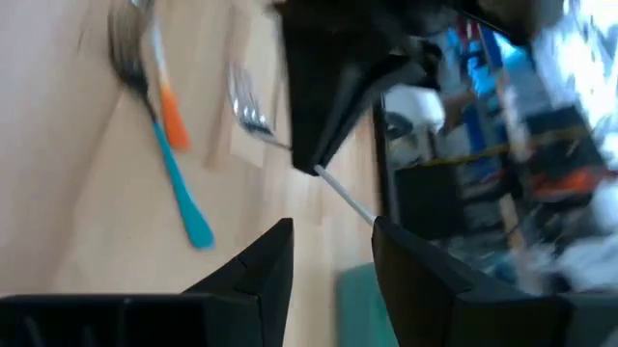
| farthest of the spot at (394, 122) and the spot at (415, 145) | the spot at (415, 145) |
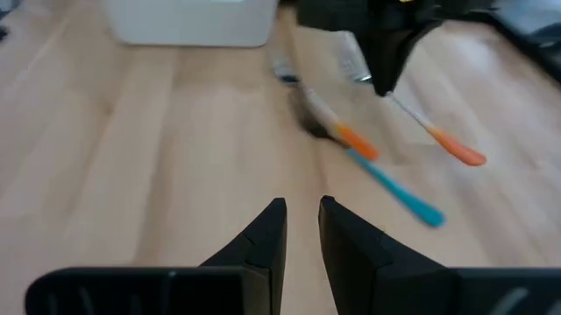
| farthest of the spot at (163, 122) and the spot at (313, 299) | the spot at (163, 122) |
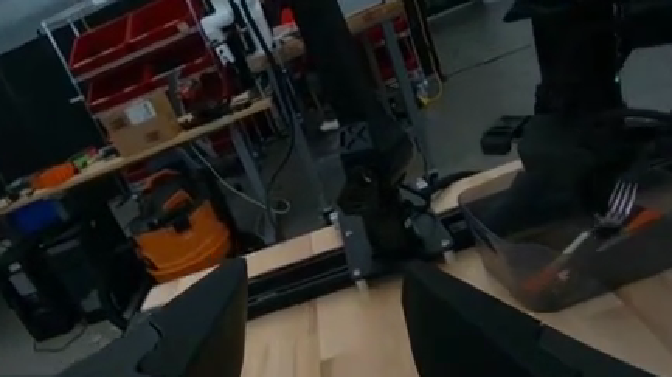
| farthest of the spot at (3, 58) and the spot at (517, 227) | the spot at (3, 58) |
